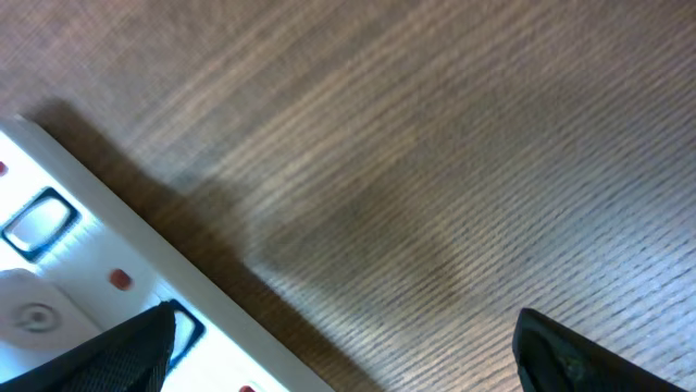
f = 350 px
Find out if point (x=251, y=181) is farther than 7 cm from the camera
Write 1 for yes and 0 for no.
1
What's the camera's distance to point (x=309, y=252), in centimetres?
About 12.2 cm.
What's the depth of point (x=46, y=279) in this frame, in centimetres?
About 10.7 cm.
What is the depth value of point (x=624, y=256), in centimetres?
About 11.0 cm.
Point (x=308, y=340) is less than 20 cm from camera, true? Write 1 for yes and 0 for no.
1
